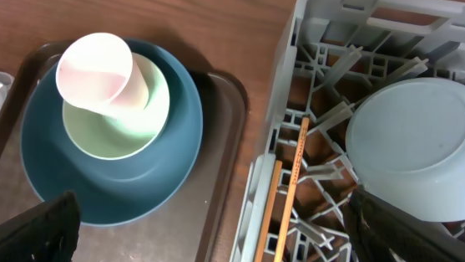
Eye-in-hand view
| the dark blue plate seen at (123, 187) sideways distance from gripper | Left 98 mm. |
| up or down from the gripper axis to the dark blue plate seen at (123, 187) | Down. |
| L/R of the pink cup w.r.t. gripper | Left. |
